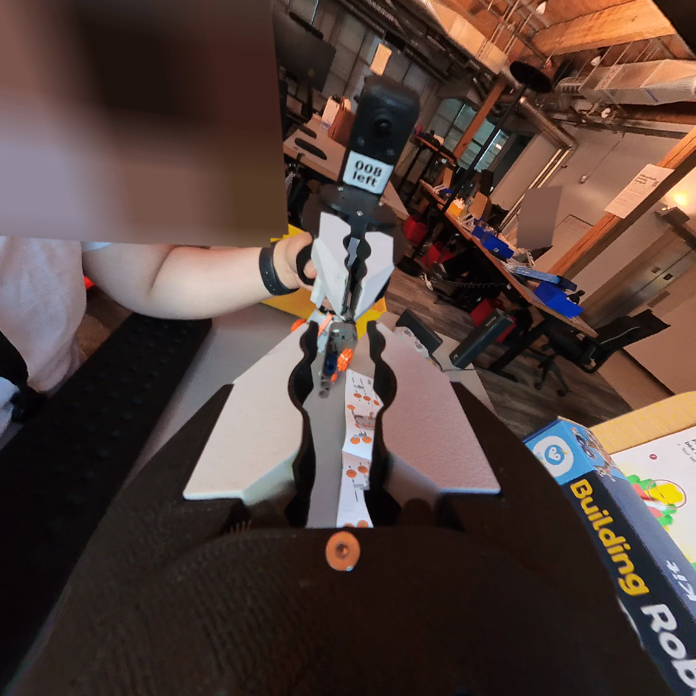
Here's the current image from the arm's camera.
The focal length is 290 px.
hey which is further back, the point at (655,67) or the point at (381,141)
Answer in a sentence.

The point at (655,67) is farther.

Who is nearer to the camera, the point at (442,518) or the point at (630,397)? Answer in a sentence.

The point at (442,518) is the nearer one.

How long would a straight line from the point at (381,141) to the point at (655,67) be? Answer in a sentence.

My estimate is 5.29 metres.

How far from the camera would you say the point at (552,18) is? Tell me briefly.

Roughly 4.63 metres from the viewpoint.

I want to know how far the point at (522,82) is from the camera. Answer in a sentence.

I'd estimate 2.52 metres.

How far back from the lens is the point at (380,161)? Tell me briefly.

Estimated at 0.25 metres.

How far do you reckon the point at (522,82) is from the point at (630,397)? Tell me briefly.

roughly 4.26 metres

